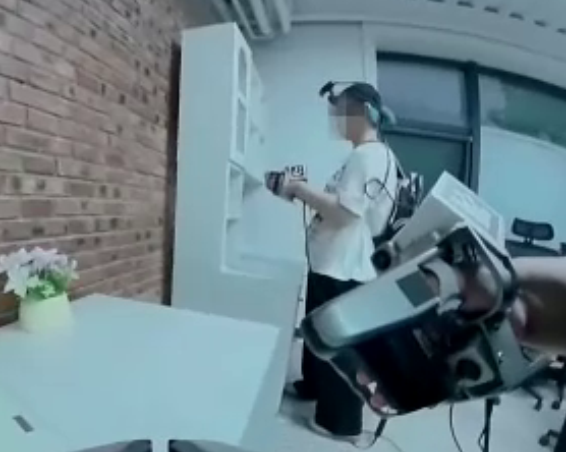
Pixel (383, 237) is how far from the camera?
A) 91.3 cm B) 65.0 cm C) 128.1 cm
C
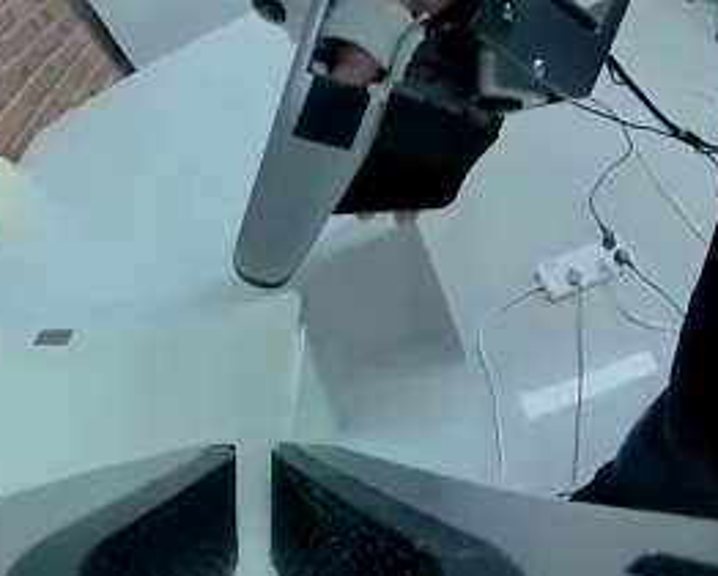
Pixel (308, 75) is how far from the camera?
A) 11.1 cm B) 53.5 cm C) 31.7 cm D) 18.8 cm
A
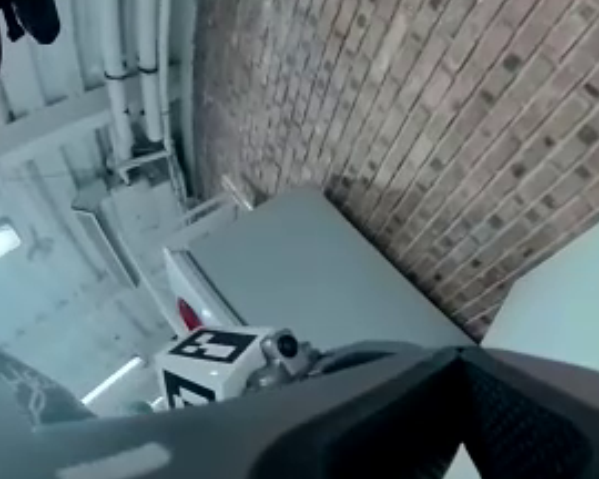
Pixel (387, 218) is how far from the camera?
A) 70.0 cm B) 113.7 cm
B
